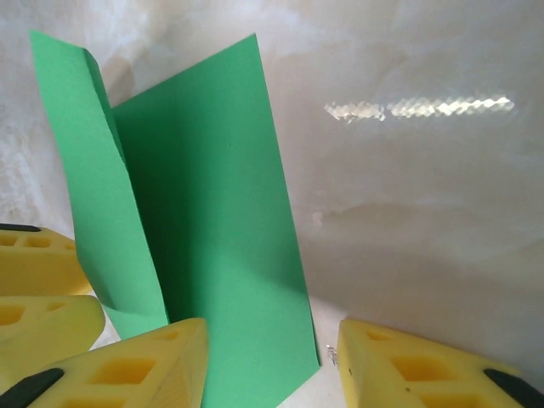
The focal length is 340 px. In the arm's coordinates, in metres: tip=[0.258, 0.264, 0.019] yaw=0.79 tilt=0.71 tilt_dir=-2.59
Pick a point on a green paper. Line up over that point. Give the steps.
Green paper: pixel (114, 257)
Where the gripper would land: (294, 318)
Offset right in the image: about -0.059 m
Offset up in the image: about 0.011 m
Image right, in the arm's axes = (cos(yaw), sin(yaw)) = (cos(0.79), sin(0.79)) = (0.704, 0.710)
Image up, in the arm's axes = (-sin(yaw), cos(yaw)) = (-0.710, 0.704)
Move = offset right * image right + offset up * image up = -0.059 * (0.704, 0.710) + 0.011 * (-0.710, 0.704) = (-0.049, -0.034) m
Goal = tip + move = (0.258, 0.264) + (-0.049, -0.034) = (0.209, 0.230) m
Distance to move = sqrt((-0.049)^2 + (-0.034)^2) = 0.060 m
Lined up before the move (within 0.02 m)? 0.060 >= 0.02, so no
